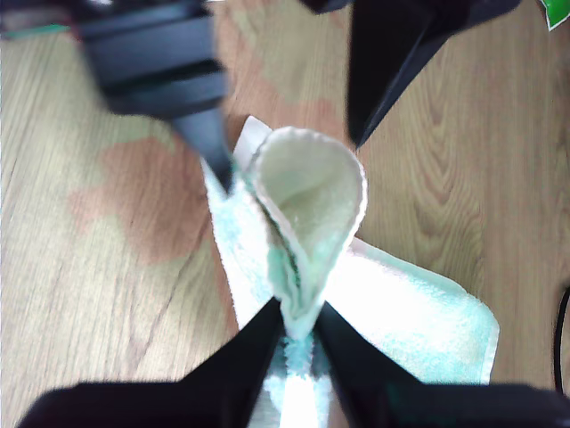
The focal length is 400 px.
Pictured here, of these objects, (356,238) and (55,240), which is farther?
(356,238)

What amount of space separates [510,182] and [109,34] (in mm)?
338

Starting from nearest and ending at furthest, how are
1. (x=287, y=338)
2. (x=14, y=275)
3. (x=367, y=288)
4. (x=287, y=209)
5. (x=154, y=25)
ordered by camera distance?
(x=154, y=25) → (x=287, y=338) → (x=287, y=209) → (x=14, y=275) → (x=367, y=288)

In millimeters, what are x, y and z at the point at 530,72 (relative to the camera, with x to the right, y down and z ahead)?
(226, -135, 382)

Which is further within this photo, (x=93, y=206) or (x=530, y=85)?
(x=530, y=85)

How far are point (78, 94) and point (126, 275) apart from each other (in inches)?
3.60

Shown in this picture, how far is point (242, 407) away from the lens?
0.066 meters

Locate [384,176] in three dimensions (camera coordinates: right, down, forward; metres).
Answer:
(0.064, -0.028, 0.277)

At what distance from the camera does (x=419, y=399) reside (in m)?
0.054

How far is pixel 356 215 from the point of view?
141 millimetres

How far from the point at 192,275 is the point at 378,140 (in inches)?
6.17

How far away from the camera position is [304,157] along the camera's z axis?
153mm

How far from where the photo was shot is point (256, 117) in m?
0.240

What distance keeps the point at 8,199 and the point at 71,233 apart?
2.9 centimetres

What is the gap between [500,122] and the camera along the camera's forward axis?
34.6 cm

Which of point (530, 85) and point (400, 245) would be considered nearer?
point (400, 245)

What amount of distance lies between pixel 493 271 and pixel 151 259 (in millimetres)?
250

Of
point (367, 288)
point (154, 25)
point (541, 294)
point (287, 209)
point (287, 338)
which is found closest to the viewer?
point (154, 25)

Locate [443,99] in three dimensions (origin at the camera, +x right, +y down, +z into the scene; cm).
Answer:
(12.0, -9.2, 31.9)

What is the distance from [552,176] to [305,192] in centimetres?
32.1

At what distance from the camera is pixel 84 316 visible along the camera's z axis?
0.598ft

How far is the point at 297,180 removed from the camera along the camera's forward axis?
0.150 meters

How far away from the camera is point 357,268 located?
234 millimetres
